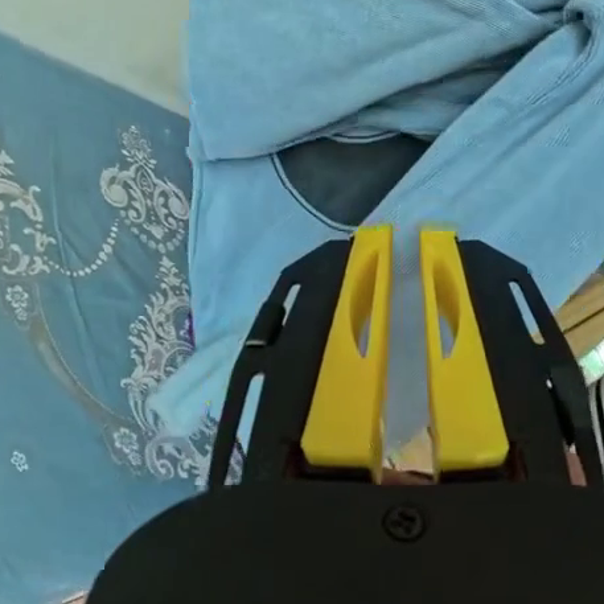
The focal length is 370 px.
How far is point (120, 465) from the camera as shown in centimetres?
50.8

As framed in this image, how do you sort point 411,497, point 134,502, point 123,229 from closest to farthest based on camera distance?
point 411,497 < point 134,502 < point 123,229

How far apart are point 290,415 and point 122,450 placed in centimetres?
56.7

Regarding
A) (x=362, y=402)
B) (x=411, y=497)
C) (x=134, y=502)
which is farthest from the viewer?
(x=134, y=502)

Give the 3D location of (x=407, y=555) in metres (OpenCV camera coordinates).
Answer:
(0.013, 0.038, 0.047)

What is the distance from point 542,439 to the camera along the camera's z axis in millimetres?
58

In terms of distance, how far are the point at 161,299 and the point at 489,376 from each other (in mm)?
733

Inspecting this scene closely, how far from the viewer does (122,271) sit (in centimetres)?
68.4

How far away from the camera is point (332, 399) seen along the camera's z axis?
76 mm

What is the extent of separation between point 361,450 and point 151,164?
946 millimetres

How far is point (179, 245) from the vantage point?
834 mm

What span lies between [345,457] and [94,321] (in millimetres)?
645

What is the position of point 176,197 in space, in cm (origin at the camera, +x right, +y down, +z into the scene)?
(-32.0, -24.5, 88.9)

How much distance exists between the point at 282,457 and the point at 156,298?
71.2 centimetres

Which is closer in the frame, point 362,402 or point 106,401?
point 362,402

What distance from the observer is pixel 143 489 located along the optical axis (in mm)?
506

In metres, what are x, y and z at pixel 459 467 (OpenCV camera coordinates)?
(0.027, 0.032, 0.062)

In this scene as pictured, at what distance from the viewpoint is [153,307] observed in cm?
70.7

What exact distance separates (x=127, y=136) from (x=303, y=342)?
938 millimetres

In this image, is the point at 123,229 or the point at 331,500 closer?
the point at 331,500

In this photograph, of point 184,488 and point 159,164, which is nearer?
point 184,488

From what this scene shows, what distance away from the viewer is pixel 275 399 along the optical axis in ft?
0.256

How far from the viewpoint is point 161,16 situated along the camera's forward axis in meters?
0.724
